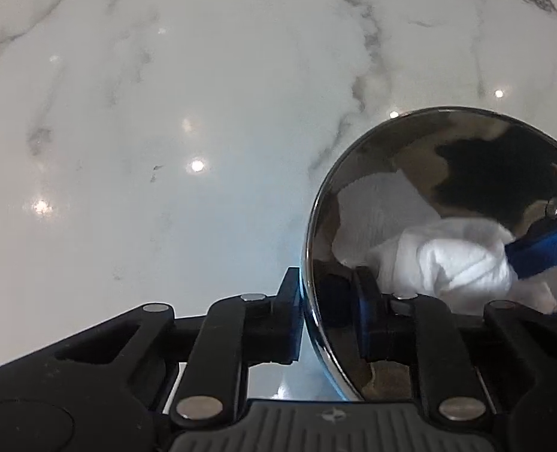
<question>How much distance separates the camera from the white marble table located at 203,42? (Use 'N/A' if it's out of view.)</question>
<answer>Approximately 264 millimeters.</answer>
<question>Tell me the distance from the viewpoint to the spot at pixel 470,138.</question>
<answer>Approximately 173 millimeters.</answer>
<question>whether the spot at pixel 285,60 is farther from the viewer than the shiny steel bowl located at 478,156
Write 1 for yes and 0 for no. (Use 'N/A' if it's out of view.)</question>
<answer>1</answer>
